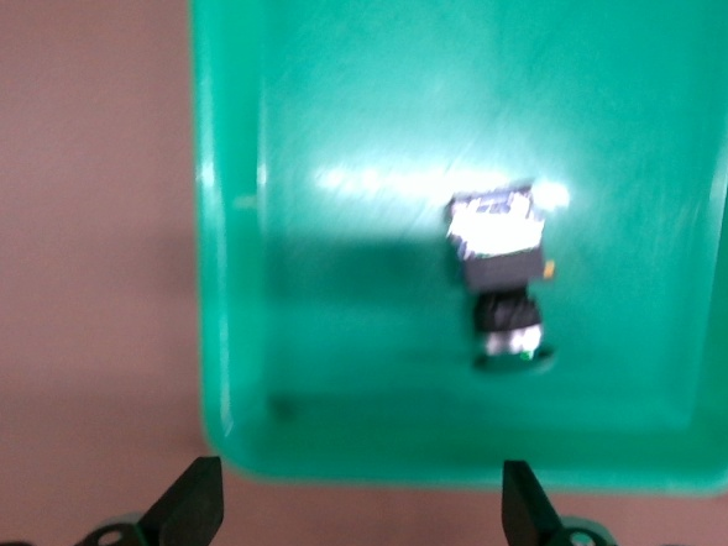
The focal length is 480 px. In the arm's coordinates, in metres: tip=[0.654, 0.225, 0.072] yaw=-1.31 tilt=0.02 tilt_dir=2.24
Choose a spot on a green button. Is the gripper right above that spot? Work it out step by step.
Green button: pixel (502, 283)
Where the gripper would land: (378, 402)
Gap right in the image ≈ 0.053 m
Gap up in the image ≈ 0.060 m
Image right, in the arm's axes = (cos(yaw), sin(yaw)) = (cos(-1.31), sin(-1.31)) = (0.258, -0.966)
Image up, in the arm's axes = (-sin(yaw), cos(yaw)) = (0.966, 0.258)
Move = gap right × image right + gap up × image up = 0.053 × (0.258, -0.966) + 0.060 × (0.966, 0.258) = (0.072, -0.036) m
Target = tip + move = (0.654, 0.225) + (0.072, -0.036) = (0.726, 0.189) m
Length of the move = √(0.072² + (-0.036)²) = 0.080 m
Lined up (within 0.02 m)? 0.080 ≥ 0.02, so no
